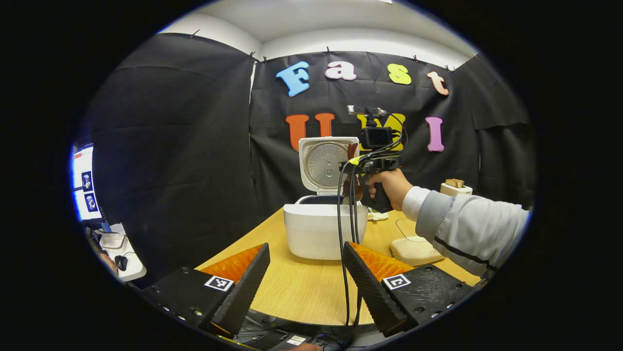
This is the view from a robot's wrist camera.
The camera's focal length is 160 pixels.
Checking: how far is the wooden table at (302,292) from my camera right now (centimetres)? Round it. Digits only. -> 24
Figure out the depth difference between the surface at (203,257) and the closer pale board at (413,249)
[centimetres] Round it. Digits only. -> 26
What's nearer the camera in this picture, the white rice cooker at (324,234) or the surface at (407,224)? -> white rice cooker at (324,234)
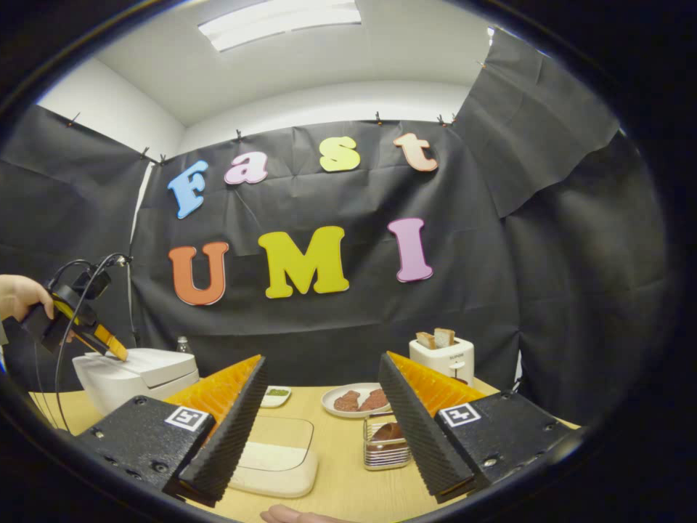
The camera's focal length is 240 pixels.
Checking: how far is the surface at (349,282) from my camera right now (centimetres)? Round it. Digits only. -> 94
What's nearer the camera in this picture, the surface at (290,333) or the surface at (398,139)? -> surface at (290,333)
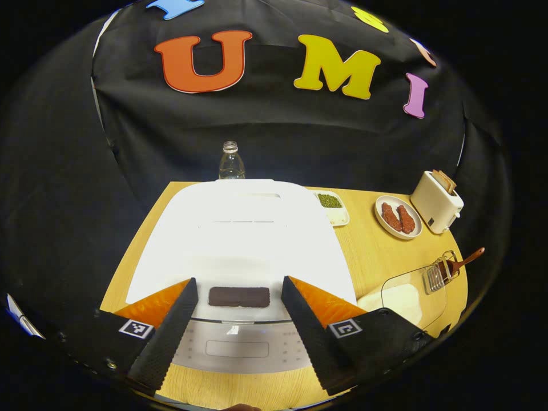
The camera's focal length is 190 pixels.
Checking: how far is the surface at (253,77) from my camera right now (centimetres)? Round it. Digits only. -> 43
What's nearer the camera in this picture, the surface at (234,211) or the surface at (361,318)? -> surface at (361,318)
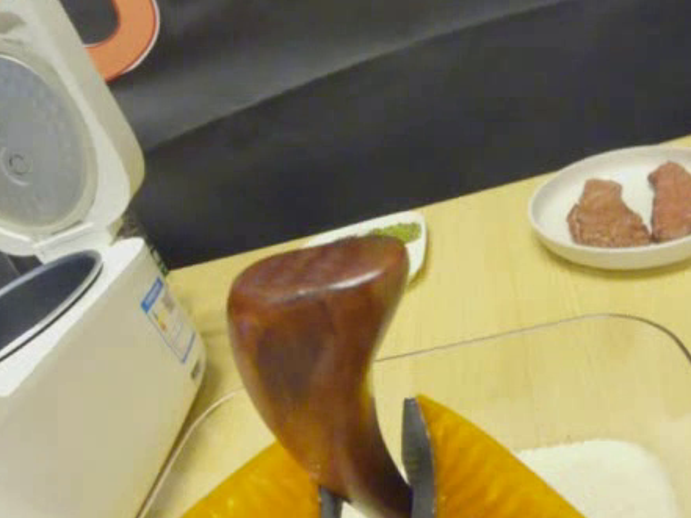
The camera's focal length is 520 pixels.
Checking: how far is the surface at (666,390) from my camera right now (centimetres)? Round it. Digits only. -> 24
What's nearer the camera in this picture, the wooden spoon at (320,351) or the surface at (218,43)? -> wooden spoon at (320,351)
